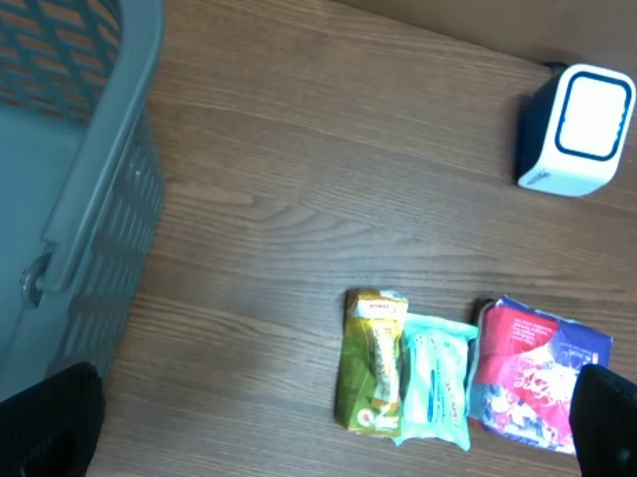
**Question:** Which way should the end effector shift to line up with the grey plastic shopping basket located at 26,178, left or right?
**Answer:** left

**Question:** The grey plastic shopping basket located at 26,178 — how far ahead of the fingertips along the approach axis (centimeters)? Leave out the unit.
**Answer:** 33.1

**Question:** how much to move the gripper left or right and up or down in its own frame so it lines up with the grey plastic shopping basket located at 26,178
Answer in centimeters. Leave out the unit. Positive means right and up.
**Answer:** -29.0, -7.1

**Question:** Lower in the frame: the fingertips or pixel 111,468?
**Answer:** pixel 111,468

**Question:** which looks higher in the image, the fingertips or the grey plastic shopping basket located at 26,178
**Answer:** the grey plastic shopping basket located at 26,178

